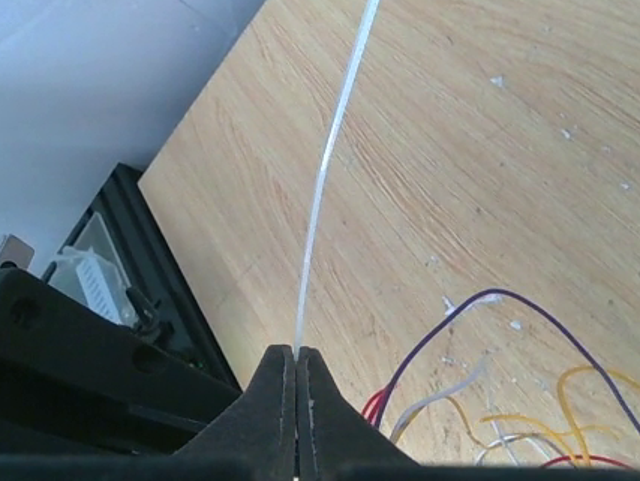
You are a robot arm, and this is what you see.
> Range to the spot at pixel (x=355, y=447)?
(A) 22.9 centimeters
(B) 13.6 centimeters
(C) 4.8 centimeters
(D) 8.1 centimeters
(D)
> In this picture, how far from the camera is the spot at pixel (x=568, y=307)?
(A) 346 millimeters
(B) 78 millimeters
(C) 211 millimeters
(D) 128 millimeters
(A)
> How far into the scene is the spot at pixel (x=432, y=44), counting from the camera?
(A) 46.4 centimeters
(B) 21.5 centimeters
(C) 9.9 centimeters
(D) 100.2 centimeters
(A)
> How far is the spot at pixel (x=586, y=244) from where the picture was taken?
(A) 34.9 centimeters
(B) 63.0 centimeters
(A)
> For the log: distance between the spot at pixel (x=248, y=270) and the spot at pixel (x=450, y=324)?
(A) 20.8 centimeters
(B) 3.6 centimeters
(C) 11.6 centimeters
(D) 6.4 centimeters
(A)
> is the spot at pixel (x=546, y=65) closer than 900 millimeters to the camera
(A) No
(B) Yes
(B)
